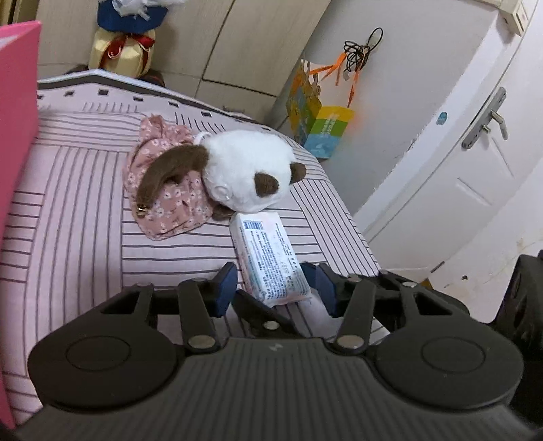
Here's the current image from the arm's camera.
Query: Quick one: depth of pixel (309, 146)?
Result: Around 0.70 meters.
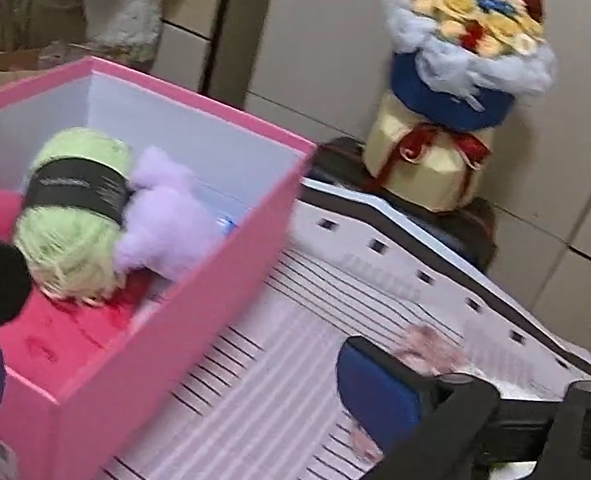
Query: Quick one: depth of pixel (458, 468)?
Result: Around 0.08 meters.
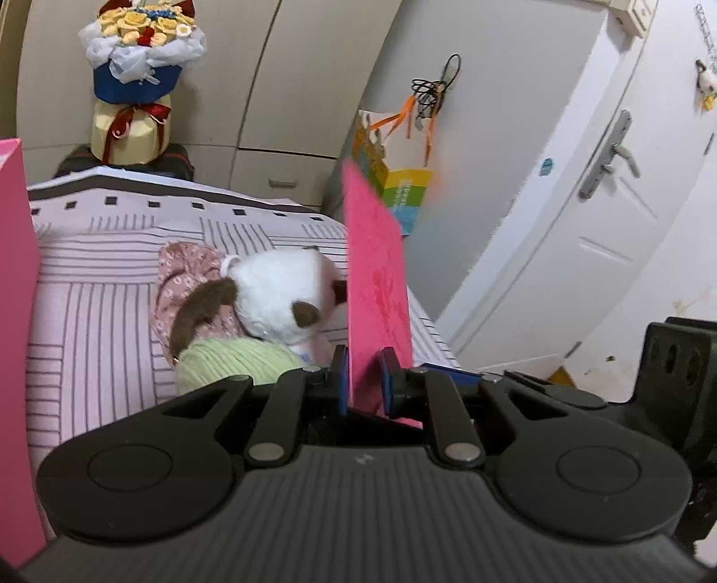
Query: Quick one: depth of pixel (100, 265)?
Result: Around 0.22 meters.
